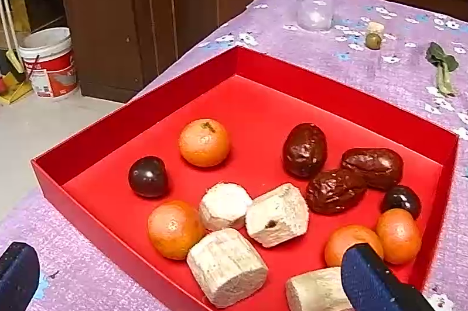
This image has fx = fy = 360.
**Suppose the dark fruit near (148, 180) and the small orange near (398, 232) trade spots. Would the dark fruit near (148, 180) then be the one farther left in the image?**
no

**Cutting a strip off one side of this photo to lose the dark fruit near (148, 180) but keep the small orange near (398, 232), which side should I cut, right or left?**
left

